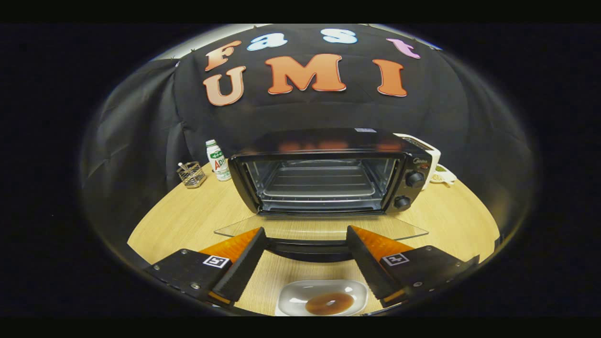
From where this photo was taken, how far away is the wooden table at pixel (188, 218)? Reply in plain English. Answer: Along the camera's viewing axis, the wooden table at pixel (188, 218) is 35.9 cm out.
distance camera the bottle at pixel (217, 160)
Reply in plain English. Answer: The bottle at pixel (217, 160) sits 54.9 cm from the camera.
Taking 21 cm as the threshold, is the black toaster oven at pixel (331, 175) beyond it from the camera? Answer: Yes
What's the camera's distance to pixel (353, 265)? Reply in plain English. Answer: Measured from the camera, pixel (353, 265) is 20.5 cm away.
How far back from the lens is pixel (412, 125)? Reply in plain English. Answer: The estimated depth of pixel (412, 125) from the camera is 68.7 cm.
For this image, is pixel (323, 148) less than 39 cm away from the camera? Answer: Yes
